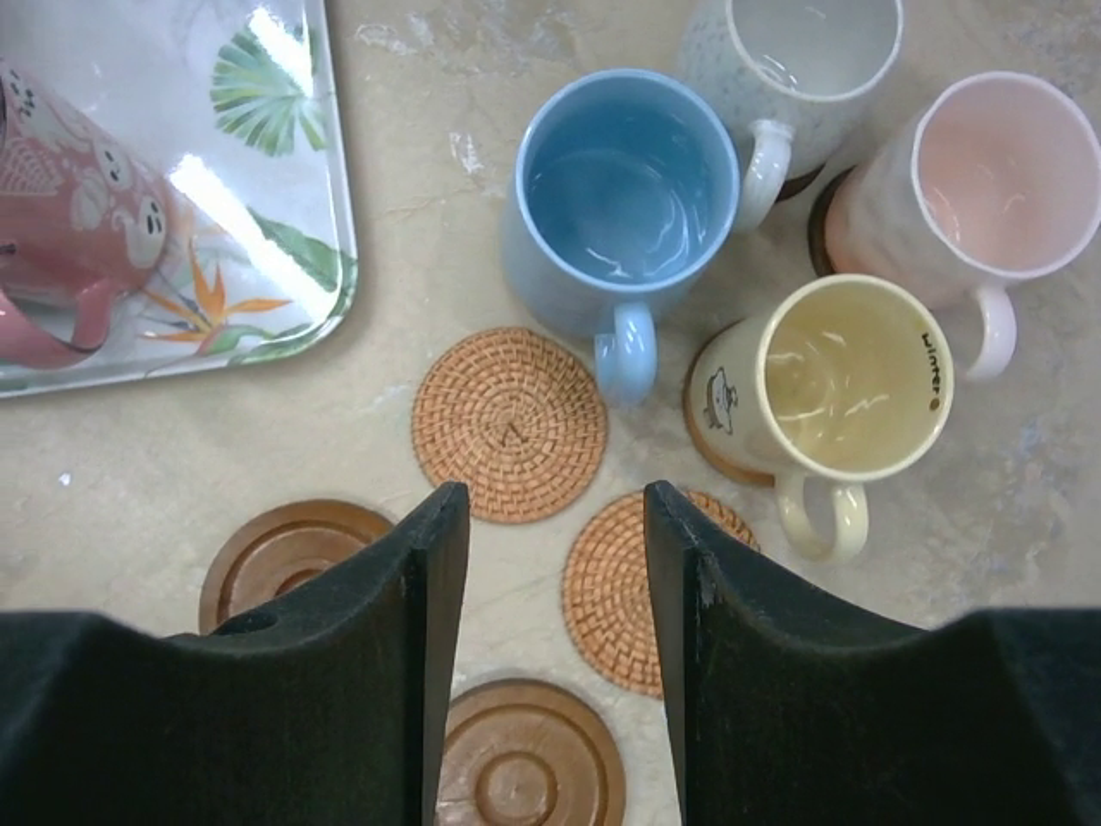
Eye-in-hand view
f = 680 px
Q1. Is it true that the part of the leaf-patterned tray at (215, 90) is anywhere but the left half of the image?
A) no B) yes
A1. A

Q2. A vertical partition drawn in the image halfway between the light blue cup at (621, 207) and the off-white cup at (828, 386) splits the picture in two. Which part holds the off-white cup at (828, 386): left or right?
A) left B) right
A2. B

